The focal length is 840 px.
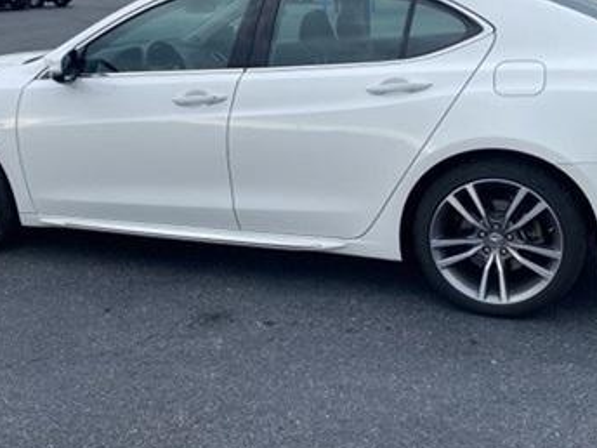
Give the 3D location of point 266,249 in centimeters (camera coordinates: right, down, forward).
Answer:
(-17, 13, 455)

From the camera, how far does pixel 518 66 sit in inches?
143

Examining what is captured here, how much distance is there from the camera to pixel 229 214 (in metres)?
4.19

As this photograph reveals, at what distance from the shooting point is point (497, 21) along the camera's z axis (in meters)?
3.72

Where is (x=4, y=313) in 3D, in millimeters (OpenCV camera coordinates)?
(-1422, 430, 4087)

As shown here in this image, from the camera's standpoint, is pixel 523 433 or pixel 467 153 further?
pixel 467 153

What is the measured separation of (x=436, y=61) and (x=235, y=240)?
134cm

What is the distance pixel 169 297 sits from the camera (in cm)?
423

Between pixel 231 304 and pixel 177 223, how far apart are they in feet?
1.77

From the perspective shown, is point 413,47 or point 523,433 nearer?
point 523,433

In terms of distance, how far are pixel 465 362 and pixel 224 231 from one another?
142 centimetres

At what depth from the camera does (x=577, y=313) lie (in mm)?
3924

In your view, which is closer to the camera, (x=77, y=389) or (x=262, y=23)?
(x=77, y=389)

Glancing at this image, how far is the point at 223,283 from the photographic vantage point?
14.4ft

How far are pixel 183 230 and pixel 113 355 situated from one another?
2.94 ft

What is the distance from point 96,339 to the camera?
12.5 ft

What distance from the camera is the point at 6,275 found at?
15.0 feet

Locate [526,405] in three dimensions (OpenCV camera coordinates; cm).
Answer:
(86, 68, 317)

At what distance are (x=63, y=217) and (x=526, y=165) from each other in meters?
2.47

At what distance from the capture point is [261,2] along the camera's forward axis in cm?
411

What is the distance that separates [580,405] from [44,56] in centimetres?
347
